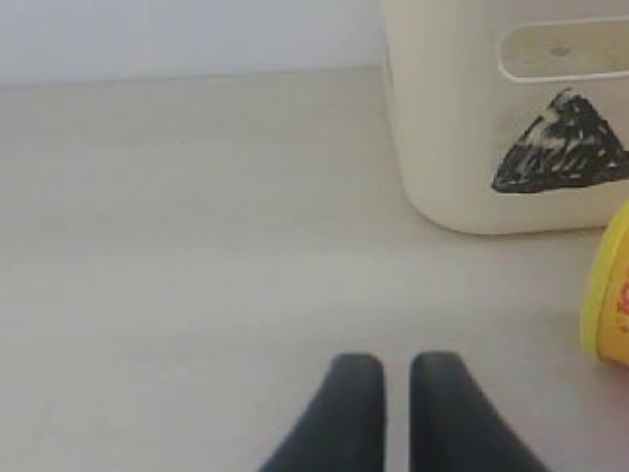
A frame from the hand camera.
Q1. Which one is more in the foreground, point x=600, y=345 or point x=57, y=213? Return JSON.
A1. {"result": "point x=600, y=345"}

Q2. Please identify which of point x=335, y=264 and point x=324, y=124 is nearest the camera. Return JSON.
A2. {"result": "point x=335, y=264"}

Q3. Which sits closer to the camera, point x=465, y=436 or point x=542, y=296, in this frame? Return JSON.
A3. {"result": "point x=465, y=436"}

